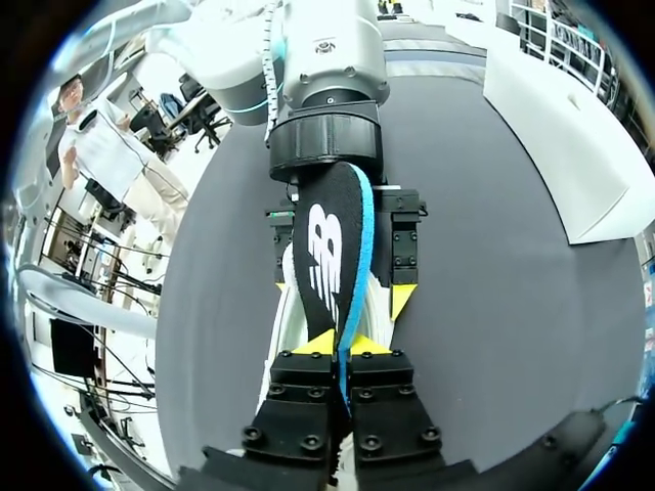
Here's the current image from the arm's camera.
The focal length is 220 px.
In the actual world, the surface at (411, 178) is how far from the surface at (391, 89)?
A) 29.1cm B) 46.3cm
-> A
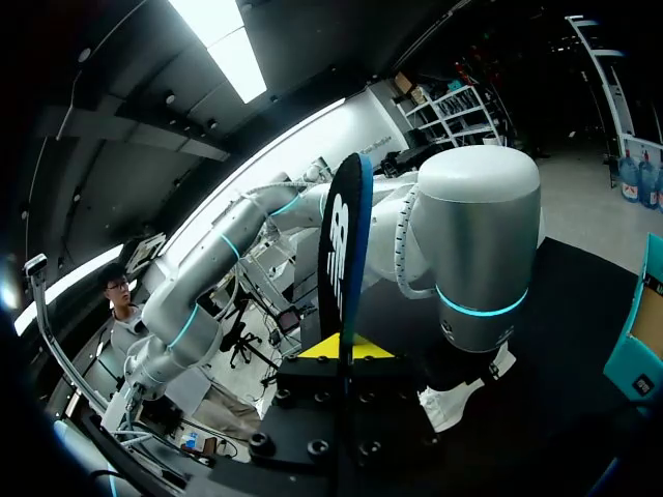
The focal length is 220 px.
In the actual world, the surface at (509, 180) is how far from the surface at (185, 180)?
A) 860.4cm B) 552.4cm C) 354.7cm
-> B
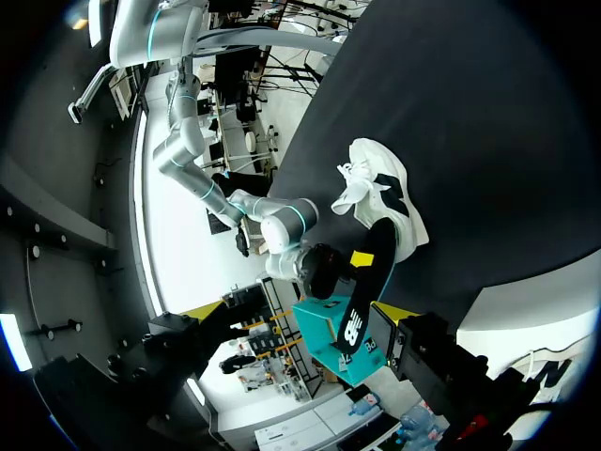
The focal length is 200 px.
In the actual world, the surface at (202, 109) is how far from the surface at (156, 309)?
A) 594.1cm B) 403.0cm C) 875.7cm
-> B
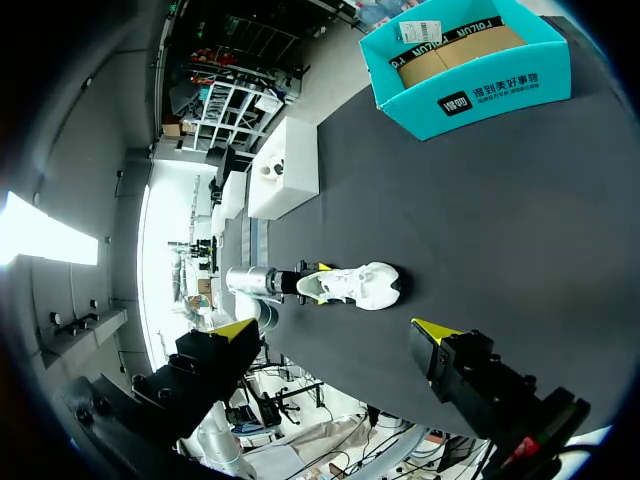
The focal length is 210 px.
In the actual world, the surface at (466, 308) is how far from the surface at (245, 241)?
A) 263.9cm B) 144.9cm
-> B
